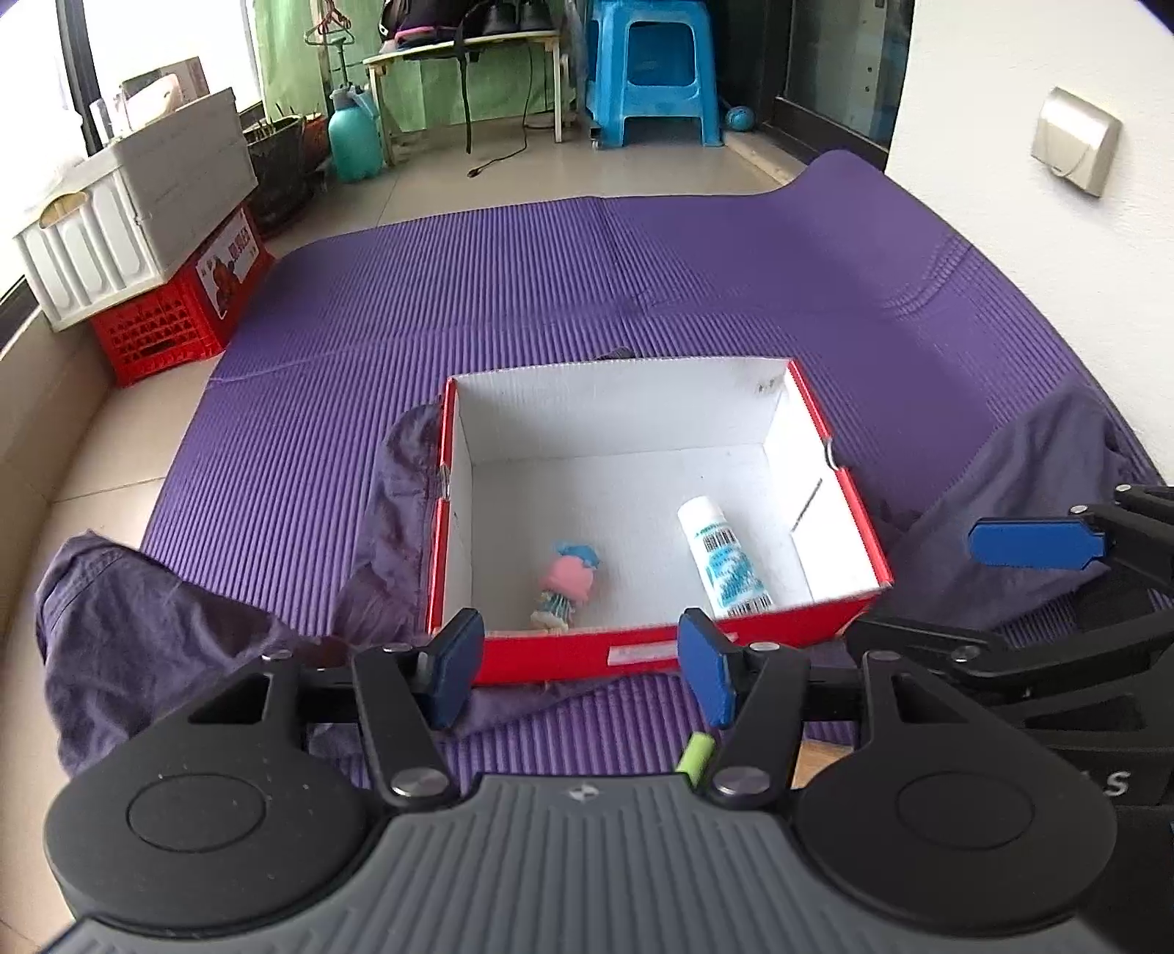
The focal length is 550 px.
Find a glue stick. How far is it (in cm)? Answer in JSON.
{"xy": [735, 591], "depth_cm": 39.2}
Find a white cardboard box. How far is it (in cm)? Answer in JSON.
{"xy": [593, 452], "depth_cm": 49.2}
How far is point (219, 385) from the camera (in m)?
0.633
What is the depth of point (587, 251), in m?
0.798
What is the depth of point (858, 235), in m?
0.773
